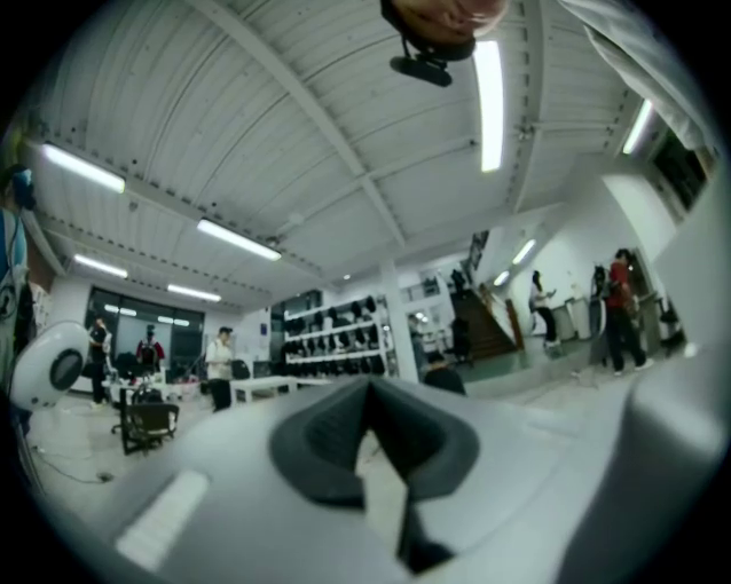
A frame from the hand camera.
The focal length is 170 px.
the spot at pixel <253, 393> camera range (feet) ... 11
farther target (the spot at pixel <336, 139>, the spot at pixel <453, 325>) ... spot at pixel <453, 325>
camera depth of the spot at pixel <288, 144> (feet) ... 4
deeper object, the spot at pixel <312, 261> vs the spot at pixel <382, 353> ... spot at pixel <312, 261>
the spot at pixel <383, 271> camera depth (feet) ... 10
